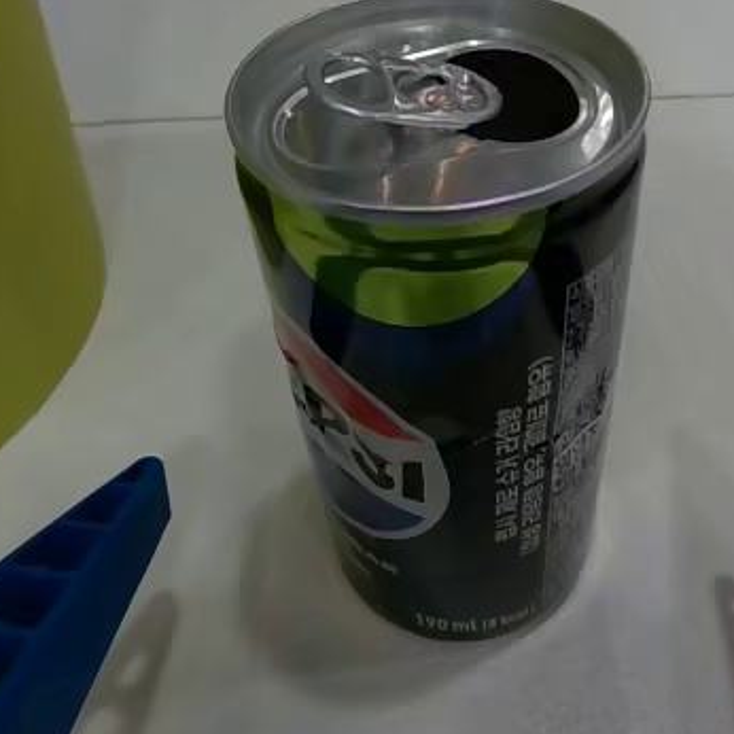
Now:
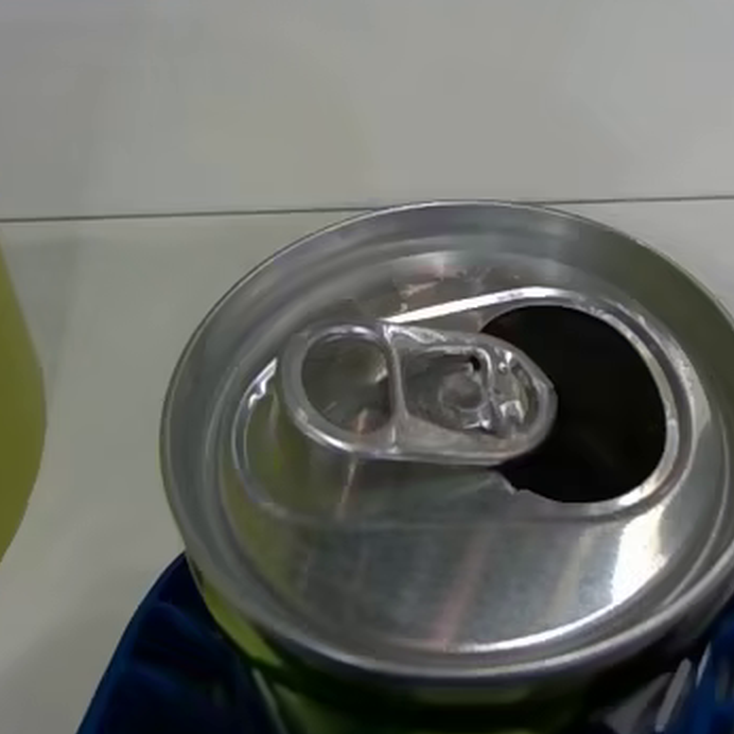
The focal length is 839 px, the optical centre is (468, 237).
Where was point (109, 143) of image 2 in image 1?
[153, 67]
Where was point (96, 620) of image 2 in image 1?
[150, 405]
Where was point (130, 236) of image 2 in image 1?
[173, 136]
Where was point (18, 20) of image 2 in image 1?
out of view
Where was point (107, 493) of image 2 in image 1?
[157, 319]
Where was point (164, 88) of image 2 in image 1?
[200, 23]
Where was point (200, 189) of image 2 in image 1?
hidden
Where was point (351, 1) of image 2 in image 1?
out of view
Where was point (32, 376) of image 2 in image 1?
[94, 229]
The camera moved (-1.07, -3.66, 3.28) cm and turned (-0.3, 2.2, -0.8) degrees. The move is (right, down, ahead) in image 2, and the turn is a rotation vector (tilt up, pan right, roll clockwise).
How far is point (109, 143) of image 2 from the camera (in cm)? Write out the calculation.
In image 1: (153, 67)
Lens distortion: small
With the camera's turn undone = (153, 67) rotated by (0.3, -2.2, 0.8) degrees = (118, 55)
Disparity in y = 55 − 143 = -88 px
Pixels from centre = 55 − 237 = -182 px
Depth = (focal length × move down − pixels from centre × move ahead) ÷ disparity = (839 × (-3.66) − (-182) × 3.28) ÷ (-88) = (-3070.74 − (-596.96)) ÷ (-88) = -2473.78 ÷ (-88) = 28.1 cm
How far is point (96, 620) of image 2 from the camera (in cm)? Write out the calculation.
In image 1: (150, 405)
Lens distortion: small
With the camera's turn undone = (150, 405) rotated by (0.3, -2.2, 0.8) degrees = (111, 398)
Disparity in y = 398 − 620 = -222 px
Pixels from centre = 398 − 237 = 161 px
Depth = (focal length × move down − pixels from centre × move ahead) ÷ disparity = (839 × (-3.66) − 161 × 3.28) ÷ (-222) = (-3070.74 − 528.08) ÷ (-222) = -3598.82 ÷ (-222) = 16.2 cm
